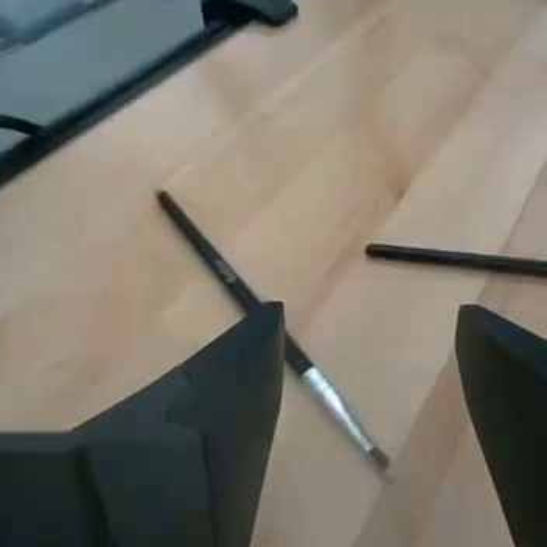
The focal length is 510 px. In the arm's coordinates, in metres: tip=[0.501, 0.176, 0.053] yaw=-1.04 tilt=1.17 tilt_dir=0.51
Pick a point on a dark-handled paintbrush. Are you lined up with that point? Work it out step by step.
Dark-handled paintbrush: pixel (324, 390)
Where the gripper would land if lowered straight down: (361, 461)
Error right in the picture ≈ -0.011 m
Error up in the picture ≈ 0.021 m
Picture right, in the arm's axes = (cos(yaw), sin(yaw)) = (cos(-1.04), sin(-1.04)) = (0.506, -0.862)
Picture up, in the arm's axes = (-sin(yaw), cos(yaw)) = (0.862, 0.506)
Move = error right · picture right + error up · picture up = -0.011 · (0.506, -0.862) + 0.021 · (0.862, 0.506) = (0.013, 0.020) m
Goal = tip + move = (0.501, 0.176) + (0.013, 0.020) = (0.514, 0.196) m
Length of the move = √(0.013² + 0.020²) = 0.024 m
Lined up (within 0.02 m)? 0.024 ≥ 0.02, so no
